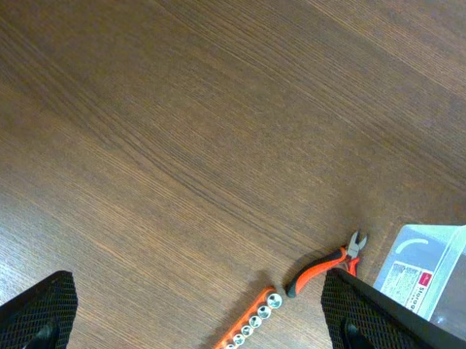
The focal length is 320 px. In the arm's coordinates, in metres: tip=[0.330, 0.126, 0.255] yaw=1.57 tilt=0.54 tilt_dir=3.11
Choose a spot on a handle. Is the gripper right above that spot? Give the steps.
Handle: at (299, 282)
Where the gripper would land: (196, 223)
Error right in the picture: about 0.116 m
Error up in the picture: about -0.064 m
Picture right, in the arm's axes = (cos(yaw), sin(yaw)) = (cos(1.57), sin(1.57)) = (0.001, 1.000)
Picture up, in the arm's axes = (-sin(yaw), cos(yaw)) = (-1.000, 0.001)
Move = error right * picture right + error up * picture up = 0.116 * (0.001, 1.000) + (-0.064) * (-1.000, 0.001) = (0.064, 0.116) m
Goal = tip + move = (0.330, 0.126) + (0.064, 0.116) = (0.394, 0.242) m
Distance to move = sqrt(0.064^2 + 0.116^2) = 0.132 m
Lined up (within 0.02 m)? 0.132 >= 0.02, so no
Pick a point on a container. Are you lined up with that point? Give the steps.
Container: at (446, 272)
Where the gripper would land: (196, 223)
Error right in the picture: about 0.212 m
Error up in the picture: about -0.033 m
Picture right, in the arm's axes = (cos(yaw), sin(yaw)) = (cos(1.57), sin(1.57)) = (0.001, 1.000)
Picture up, in the arm's axes = (-sin(yaw), cos(yaw)) = (-1.000, 0.001)
Move = error right * picture right + error up * picture up = 0.212 * (0.001, 1.000) + (-0.033) * (-1.000, 0.001) = (0.033, 0.212) m
Goal = tip + move = (0.330, 0.126) + (0.033, 0.212) = (0.363, 0.338) m
Distance to move = sqrt(0.033^2 + 0.212^2) = 0.215 m
Lined up (within 0.02 m)? 0.215 >= 0.02, so no
